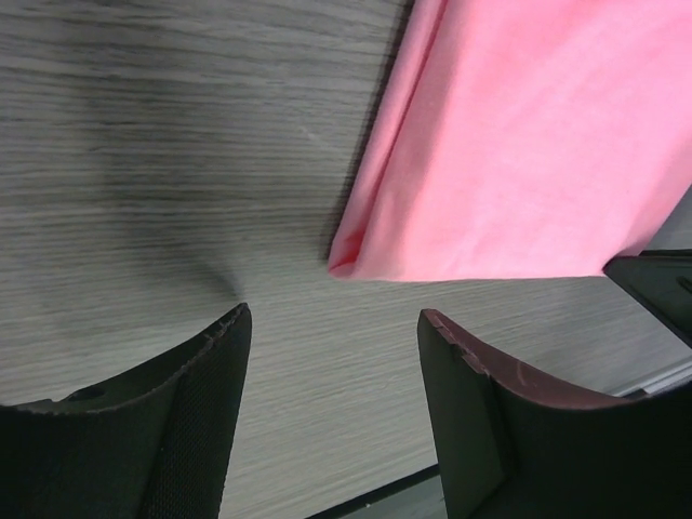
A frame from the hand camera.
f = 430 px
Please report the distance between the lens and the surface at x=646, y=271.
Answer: 24.6 cm
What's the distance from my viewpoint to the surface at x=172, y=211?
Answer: 12.4 cm
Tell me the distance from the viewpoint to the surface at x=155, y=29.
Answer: 9.9 cm
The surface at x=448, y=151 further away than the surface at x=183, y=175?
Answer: Yes
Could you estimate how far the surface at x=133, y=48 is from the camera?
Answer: 9.9 cm
